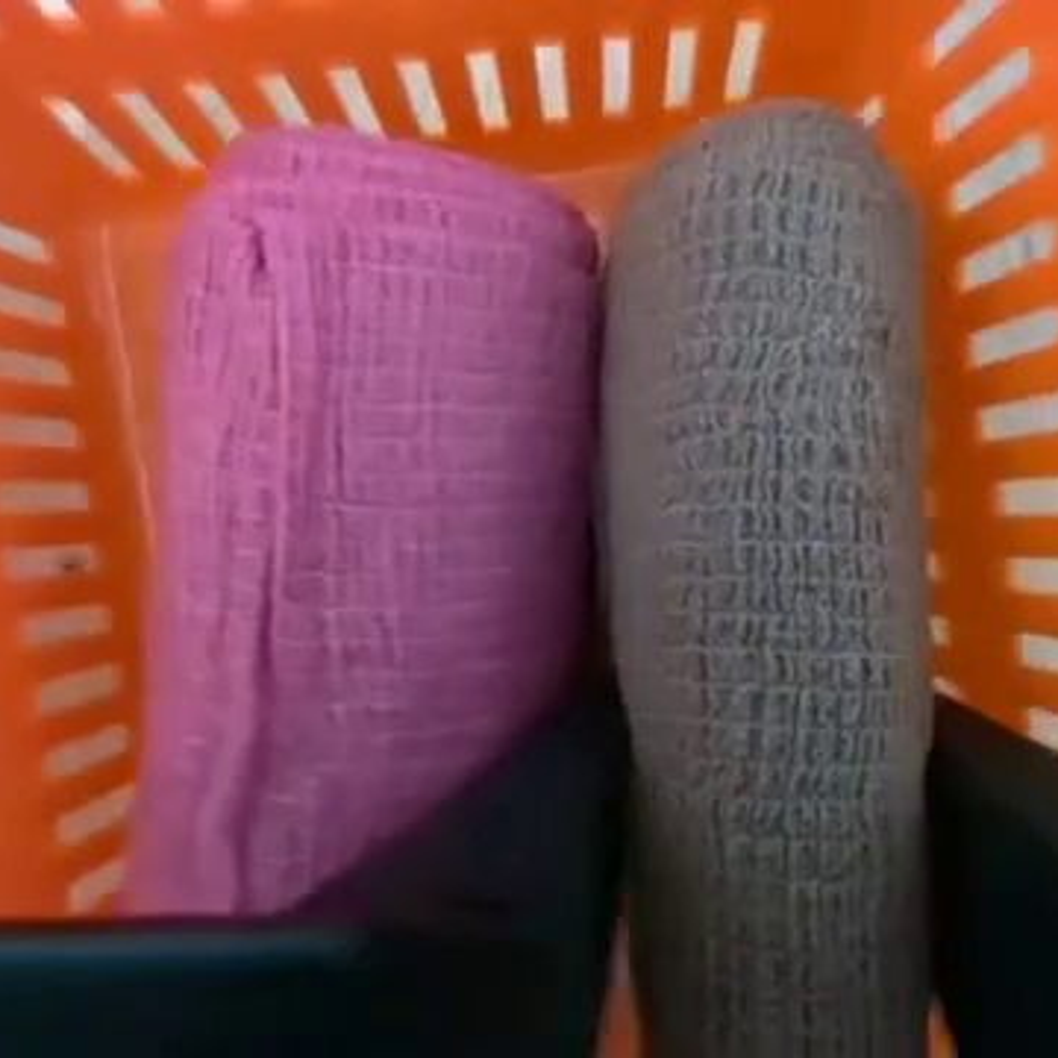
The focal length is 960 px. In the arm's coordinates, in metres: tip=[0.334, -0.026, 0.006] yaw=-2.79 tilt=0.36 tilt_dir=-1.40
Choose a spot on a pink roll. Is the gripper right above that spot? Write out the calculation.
Pink roll: pixel (362, 504)
Going straight down, the gripper lands at: (748, 703)
Gap right in the image ≈ -0.039 m
Gap up in the image ≈ 0.022 m
Image right, in the arm's axes = (cos(yaw), sin(yaw)) = (cos(-2.79), sin(-2.79)) = (-0.939, -0.344)
Image up, in the arm's axes = (-sin(yaw), cos(yaw)) = (0.344, -0.939)
Move = gap right · image right + gap up · image up = -0.039 · (-0.939, -0.344) + 0.022 · (0.344, -0.939) = (0.044, -0.007) m
New position = tip + move = (0.334, -0.026) + (0.044, -0.007) = (0.378, -0.033) m
Length of the move = √(0.044² + (-0.007)²) = 0.045 m
Lined up (within 0.02 m)? 0.045 ≥ 0.02, so no
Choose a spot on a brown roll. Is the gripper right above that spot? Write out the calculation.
Brown roll: pixel (762, 468)
Going straight down, the gripper lands at: (748, 703)
Gap right in the image ≈ -0.004 m
Gap up in the image ≈ 0.025 m
Image right, in the arm's axes = (cos(yaw), sin(yaw)) = (cos(-2.79), sin(-2.79)) = (-0.939, -0.344)
Image up, in the arm's axes = (-sin(yaw), cos(yaw)) = (0.344, -0.939)
Move = gap right · image right + gap up · image up = -0.004 · (-0.939, -0.344) + 0.025 · (0.344, -0.939) = (0.012, -0.022) m
New position = tip + move = (0.334, -0.026) + (0.012, -0.022) = (0.346, -0.048) m
Length of the move = √(0.012² + (-0.022)²) = 0.025 m
Lined up (within 0.02 m)? 0.025 ≥ 0.02, so no
